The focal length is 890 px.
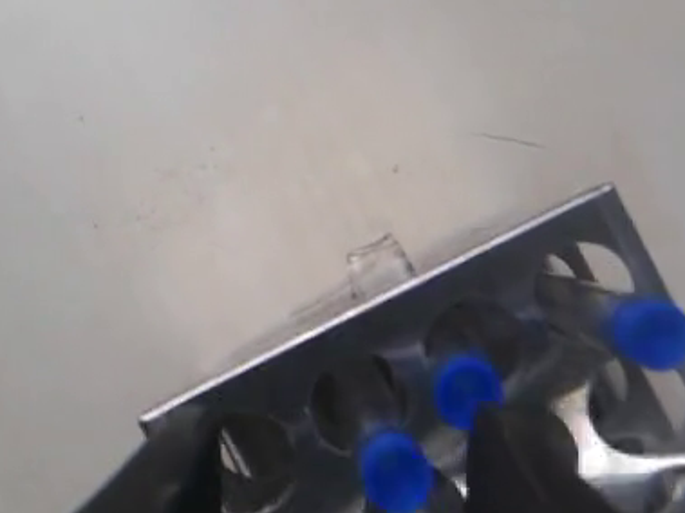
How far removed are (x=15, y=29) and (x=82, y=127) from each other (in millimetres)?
36

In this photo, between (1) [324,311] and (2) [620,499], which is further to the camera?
(1) [324,311]

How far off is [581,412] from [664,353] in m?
0.038

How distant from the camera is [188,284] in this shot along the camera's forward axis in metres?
0.265

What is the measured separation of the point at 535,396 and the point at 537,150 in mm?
108

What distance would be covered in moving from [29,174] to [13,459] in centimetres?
8.3

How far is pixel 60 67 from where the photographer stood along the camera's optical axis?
0.877 feet

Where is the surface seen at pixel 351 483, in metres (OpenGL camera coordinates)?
(0.002, -0.045, -0.180)

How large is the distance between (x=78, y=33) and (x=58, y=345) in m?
0.093

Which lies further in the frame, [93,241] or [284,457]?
[93,241]

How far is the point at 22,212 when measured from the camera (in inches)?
10.44

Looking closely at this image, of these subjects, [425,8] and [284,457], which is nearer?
[284,457]

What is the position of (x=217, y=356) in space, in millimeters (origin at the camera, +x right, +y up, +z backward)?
(-37, -30, -264)

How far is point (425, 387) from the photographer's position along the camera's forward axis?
0.592 ft

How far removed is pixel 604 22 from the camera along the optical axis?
0.271 meters

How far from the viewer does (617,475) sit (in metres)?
0.182

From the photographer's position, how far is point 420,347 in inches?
7.11

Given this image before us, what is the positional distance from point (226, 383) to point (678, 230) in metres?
0.158

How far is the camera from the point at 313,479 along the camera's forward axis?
0.180 metres

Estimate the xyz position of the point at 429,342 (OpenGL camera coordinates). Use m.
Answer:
(0.018, -0.018, -0.183)

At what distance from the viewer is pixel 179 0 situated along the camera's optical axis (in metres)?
0.269
